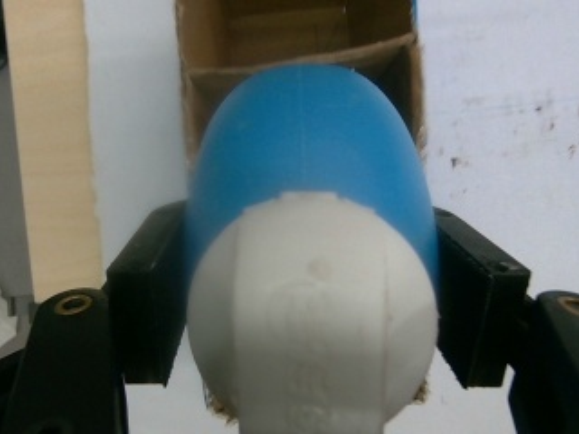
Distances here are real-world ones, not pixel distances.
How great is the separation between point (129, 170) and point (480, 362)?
313mm

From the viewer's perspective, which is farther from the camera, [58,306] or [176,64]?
[176,64]

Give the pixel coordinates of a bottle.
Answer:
(312,181)

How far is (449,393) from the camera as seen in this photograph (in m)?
0.332

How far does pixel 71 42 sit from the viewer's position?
1.099 ft

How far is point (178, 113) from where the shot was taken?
1.070 ft

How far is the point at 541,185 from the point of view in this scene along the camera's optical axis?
323 mm

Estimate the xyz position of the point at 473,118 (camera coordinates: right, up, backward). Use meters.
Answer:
(0.144, 0.078, -0.321)

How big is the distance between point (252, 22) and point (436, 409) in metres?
0.352

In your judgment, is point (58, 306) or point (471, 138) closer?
point (58, 306)

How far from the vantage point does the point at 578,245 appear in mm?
325

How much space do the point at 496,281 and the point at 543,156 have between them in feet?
0.988

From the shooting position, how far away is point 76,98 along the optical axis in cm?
33.7

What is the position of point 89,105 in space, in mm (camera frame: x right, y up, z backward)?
(-175, 97, -328)

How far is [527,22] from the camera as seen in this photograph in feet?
1.040

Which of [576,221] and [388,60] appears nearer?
[388,60]

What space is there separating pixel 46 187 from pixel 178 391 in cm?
22.1

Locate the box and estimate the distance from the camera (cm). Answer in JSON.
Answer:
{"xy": [297, 42], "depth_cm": 31.7}

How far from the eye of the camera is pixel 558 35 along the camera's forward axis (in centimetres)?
31.7
